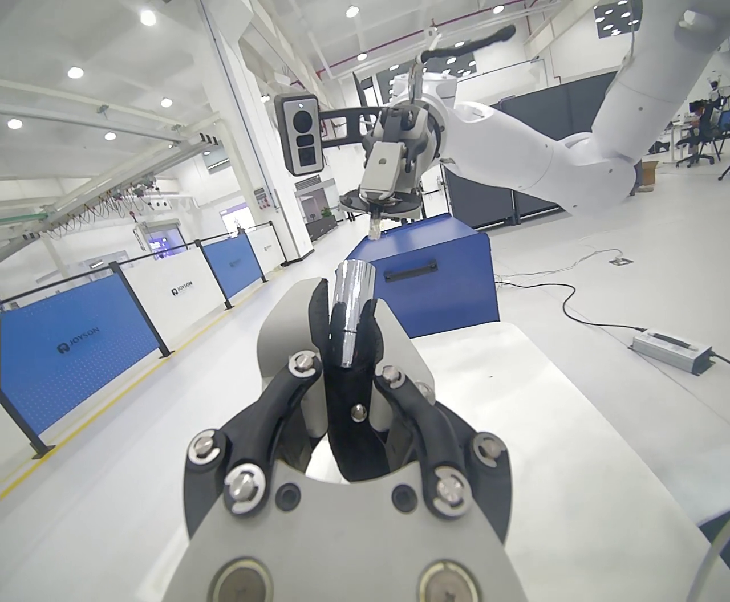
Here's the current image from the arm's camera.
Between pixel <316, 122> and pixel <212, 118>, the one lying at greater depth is pixel <212, 118>.
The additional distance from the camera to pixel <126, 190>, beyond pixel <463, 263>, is 15.1 ft.
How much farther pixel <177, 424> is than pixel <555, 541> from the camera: 5.0 ft.
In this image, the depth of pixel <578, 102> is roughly 9.3 ft.
